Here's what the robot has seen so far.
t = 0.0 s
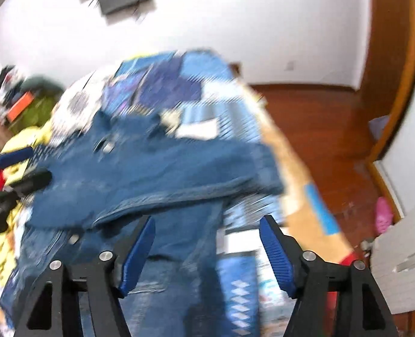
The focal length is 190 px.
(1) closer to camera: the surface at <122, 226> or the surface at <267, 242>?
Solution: The surface at <267, 242>
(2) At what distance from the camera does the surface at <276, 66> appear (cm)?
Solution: Approx. 138.5 cm
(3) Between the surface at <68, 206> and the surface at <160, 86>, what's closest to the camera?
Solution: The surface at <68, 206>
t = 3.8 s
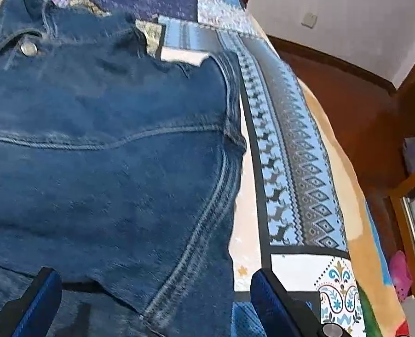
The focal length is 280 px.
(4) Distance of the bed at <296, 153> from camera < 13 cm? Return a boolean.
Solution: False
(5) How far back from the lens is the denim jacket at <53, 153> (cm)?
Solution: Approx. 17.0 cm
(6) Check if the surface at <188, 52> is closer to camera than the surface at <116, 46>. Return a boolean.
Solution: False
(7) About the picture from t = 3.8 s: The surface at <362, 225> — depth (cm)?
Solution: Approx. 24.7 cm
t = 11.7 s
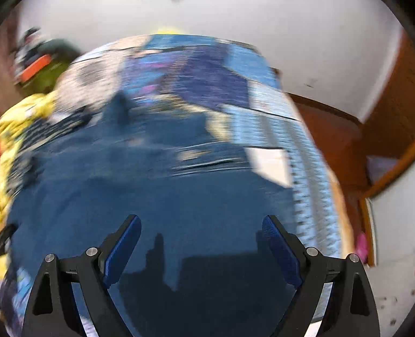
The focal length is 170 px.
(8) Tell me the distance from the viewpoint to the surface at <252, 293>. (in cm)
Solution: Approx. 13.2 cm
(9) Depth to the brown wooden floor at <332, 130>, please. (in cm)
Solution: Approx. 119.9 cm
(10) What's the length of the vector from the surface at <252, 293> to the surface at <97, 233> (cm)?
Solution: Approx. 18.5 cm
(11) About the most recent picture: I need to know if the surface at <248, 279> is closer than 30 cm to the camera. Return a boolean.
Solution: True
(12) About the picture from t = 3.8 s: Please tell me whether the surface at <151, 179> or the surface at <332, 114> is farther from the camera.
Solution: The surface at <332, 114>
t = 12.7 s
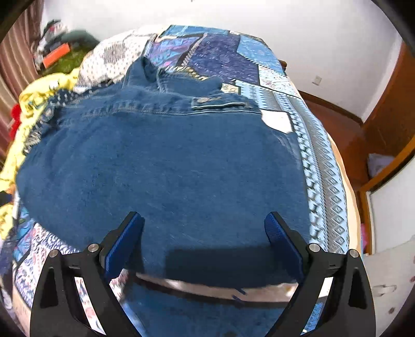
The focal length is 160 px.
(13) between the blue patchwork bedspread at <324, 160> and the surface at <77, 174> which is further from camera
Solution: The blue patchwork bedspread at <324, 160>
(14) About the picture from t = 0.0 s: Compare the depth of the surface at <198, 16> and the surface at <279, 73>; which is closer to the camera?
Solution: The surface at <198, 16>
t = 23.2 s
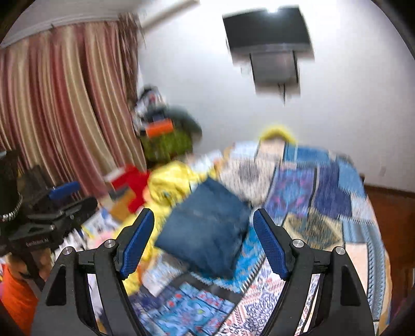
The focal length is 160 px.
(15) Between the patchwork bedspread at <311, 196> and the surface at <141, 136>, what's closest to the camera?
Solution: The patchwork bedspread at <311, 196>
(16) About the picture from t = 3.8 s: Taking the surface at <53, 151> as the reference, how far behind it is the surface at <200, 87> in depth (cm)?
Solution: Approx. 4.5 cm
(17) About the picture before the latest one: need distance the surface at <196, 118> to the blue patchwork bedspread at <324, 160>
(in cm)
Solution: Approx. 20.3 cm
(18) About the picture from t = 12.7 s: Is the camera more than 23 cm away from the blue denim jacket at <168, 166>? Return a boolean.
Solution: False
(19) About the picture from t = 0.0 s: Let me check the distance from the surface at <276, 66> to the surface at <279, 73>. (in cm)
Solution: Approx. 7.5 cm
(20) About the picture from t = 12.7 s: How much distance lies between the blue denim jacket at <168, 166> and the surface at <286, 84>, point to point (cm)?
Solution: Approx. 46.7 cm
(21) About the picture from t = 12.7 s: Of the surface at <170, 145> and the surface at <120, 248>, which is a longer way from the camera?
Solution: The surface at <170, 145>
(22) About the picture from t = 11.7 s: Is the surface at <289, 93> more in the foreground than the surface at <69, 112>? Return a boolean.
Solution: False
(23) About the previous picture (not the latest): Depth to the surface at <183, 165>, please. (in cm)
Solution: Approx. 16.1 cm
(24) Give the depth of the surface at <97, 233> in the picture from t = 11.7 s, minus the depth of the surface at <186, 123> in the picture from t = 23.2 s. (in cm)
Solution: -151.1 cm
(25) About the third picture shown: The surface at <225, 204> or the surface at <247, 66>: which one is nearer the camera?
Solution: The surface at <225, 204>
